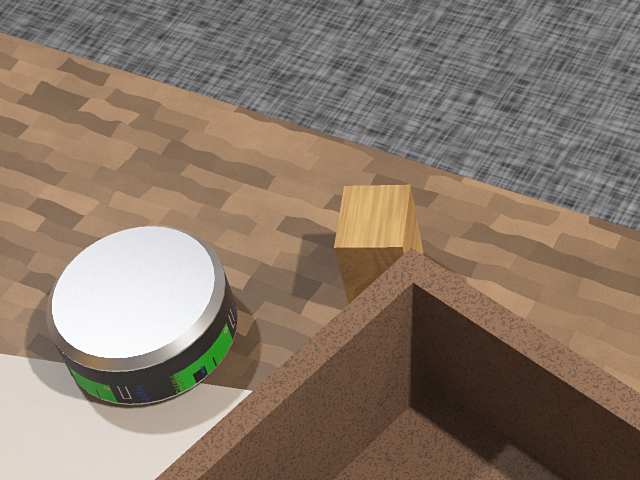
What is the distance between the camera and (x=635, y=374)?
640mm

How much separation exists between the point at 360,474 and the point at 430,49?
128.3 centimetres

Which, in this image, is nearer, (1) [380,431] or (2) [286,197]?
(1) [380,431]

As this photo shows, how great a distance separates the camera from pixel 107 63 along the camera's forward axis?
1.951 meters

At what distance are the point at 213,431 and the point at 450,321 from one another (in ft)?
0.349

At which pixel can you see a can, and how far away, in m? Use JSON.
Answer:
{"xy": [142, 314], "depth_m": 0.664}

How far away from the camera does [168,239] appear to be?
692 millimetres

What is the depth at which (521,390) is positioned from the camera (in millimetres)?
587

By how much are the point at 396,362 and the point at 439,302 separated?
0.042 m

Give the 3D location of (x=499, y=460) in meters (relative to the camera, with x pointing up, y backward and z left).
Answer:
(-0.093, -0.620, -0.076)

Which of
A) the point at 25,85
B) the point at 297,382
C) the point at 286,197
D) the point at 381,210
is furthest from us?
the point at 25,85

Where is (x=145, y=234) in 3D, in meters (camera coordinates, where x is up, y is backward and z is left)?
(0.003, -0.697, 0.083)

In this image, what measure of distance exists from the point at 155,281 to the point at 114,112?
0.165m

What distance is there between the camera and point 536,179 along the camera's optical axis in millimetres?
1684

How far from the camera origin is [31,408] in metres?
0.685

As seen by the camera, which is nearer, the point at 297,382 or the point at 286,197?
the point at 297,382

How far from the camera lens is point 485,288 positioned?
68.5 centimetres

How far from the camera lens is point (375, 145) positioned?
5.788 feet
